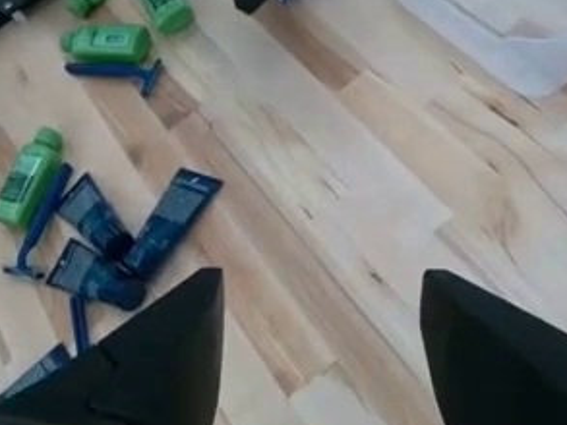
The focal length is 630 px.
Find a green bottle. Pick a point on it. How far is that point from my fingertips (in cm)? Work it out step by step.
Where the fingertips would meet: at (325, 292), depth ≈ 10.9 cm
Green bottle: at (37, 163), depth ≈ 58.8 cm
Ahead = object depth − fingertip depth = 58.8 − 10.9 = 47.9 cm
Right of the fingertips ≈ -22.2 cm
Down from the fingertips ≈ -3.9 cm
Straight-line distance = √(ahead² + right² + down²) = √(47.9² + (-22.2)² + (-3.9)²) = 52.9 cm
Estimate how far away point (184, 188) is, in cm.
53.9
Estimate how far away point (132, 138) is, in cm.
59.5
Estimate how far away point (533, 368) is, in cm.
6.9
